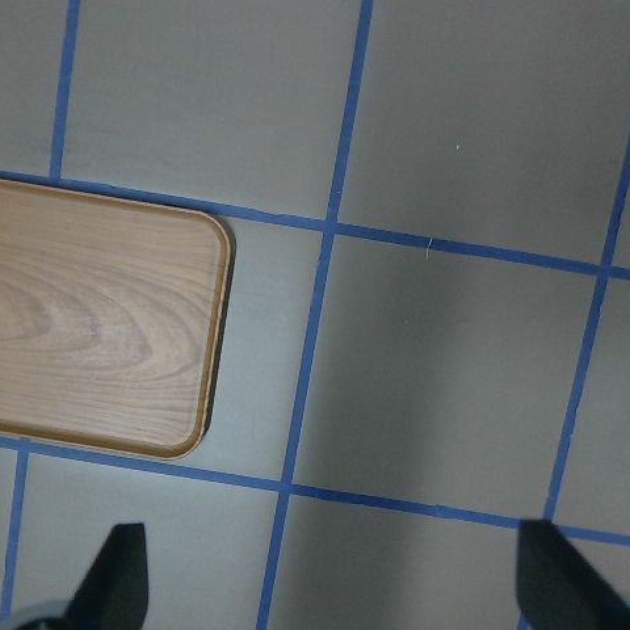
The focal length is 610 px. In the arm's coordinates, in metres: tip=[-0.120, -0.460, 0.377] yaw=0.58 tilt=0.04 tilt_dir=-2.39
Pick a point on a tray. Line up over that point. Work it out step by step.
Tray: at (50, 314)
Going straight down, the gripper lands at: (309, 333)
Offset right in the picture ≈ -0.230 m
Offset up in the picture ≈ 0.020 m
Picture right, in the arm's axes = (cos(yaw), sin(yaw)) = (cos(0.58), sin(0.58)) = (0.836, 0.548)
Picture up, in the arm's axes = (-sin(yaw), cos(yaw)) = (-0.548, 0.836)
Move = offset right × picture right + offset up × picture up = -0.230 × (0.836, 0.548) + 0.020 × (-0.548, 0.836) = (-0.203, -0.109) m
Goal = tip + move = (-0.120, -0.460) + (-0.203, -0.109) = (-0.323, -0.569) m
Length of the move = √((-0.203)² + (-0.109)²) = 0.230 m
Already lined up (within 0.02 m)? 0.230 ≥ 0.02, so no
